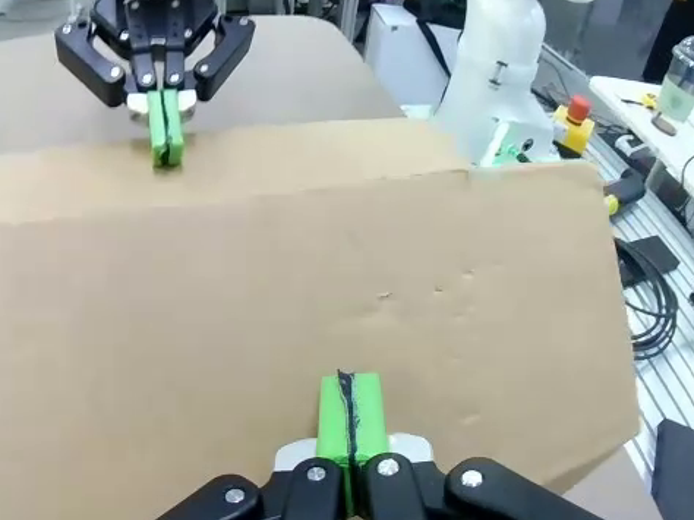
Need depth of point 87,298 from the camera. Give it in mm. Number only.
147

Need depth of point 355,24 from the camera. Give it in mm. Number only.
2133

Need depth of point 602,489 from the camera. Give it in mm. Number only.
292

